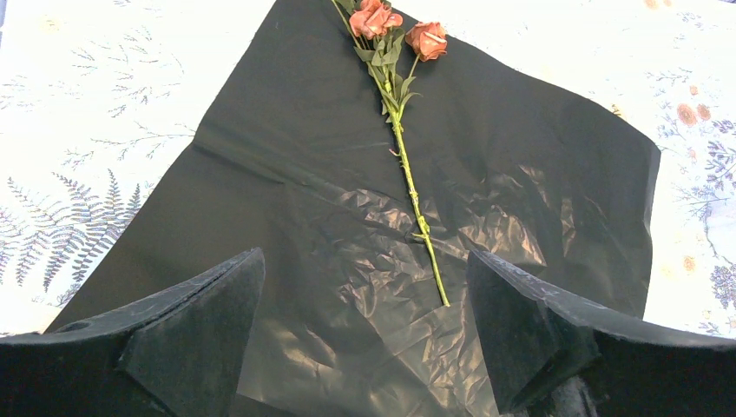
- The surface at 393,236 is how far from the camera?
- 388 mm
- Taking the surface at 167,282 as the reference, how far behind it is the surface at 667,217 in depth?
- 187 mm
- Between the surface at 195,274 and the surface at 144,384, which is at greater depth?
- The surface at 195,274
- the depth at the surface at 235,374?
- 122 mm
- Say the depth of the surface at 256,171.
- 364 mm
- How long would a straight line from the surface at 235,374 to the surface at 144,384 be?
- 53 mm
